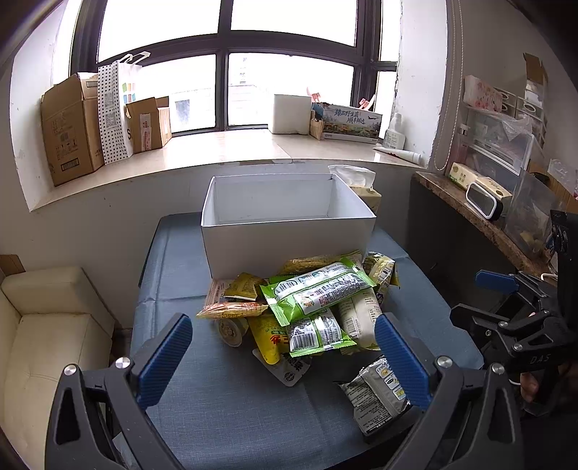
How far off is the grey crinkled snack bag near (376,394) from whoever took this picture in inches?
8.0
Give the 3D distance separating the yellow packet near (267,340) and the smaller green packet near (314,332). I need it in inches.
2.3
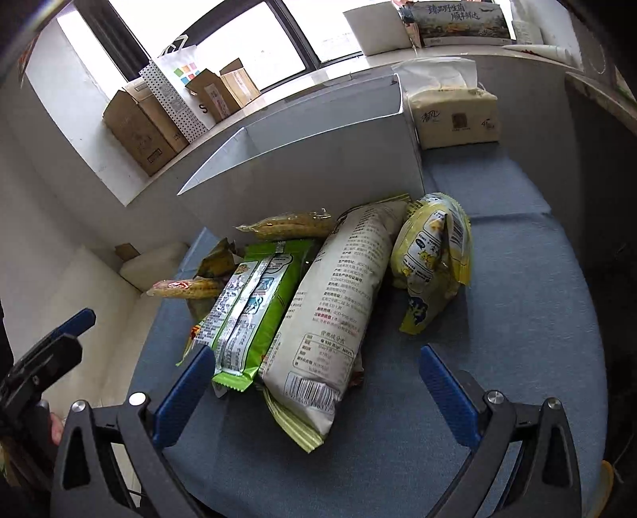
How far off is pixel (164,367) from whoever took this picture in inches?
10.8
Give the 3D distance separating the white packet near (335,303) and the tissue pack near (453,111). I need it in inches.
12.3
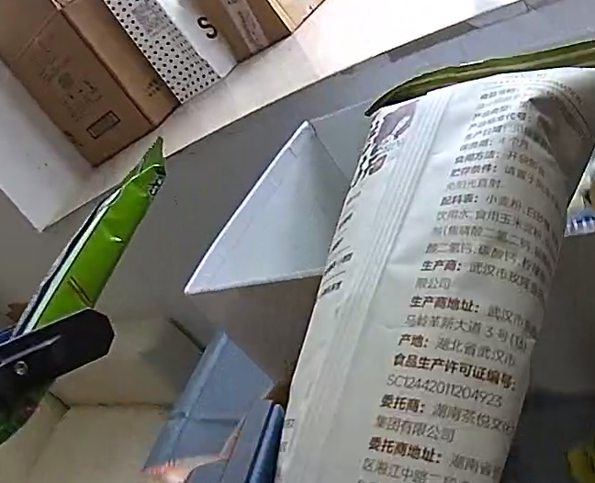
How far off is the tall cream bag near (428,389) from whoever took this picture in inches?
3.3
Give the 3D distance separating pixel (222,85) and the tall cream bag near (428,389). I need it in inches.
33.8
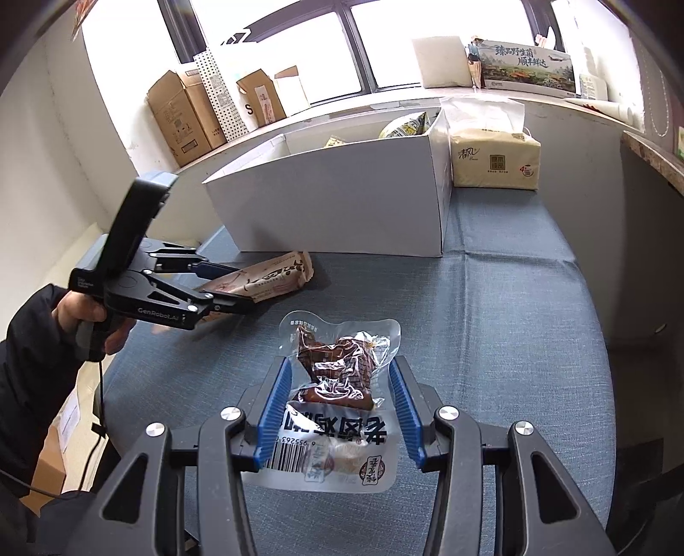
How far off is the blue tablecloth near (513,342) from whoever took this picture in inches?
6.2
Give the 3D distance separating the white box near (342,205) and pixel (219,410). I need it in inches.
8.5
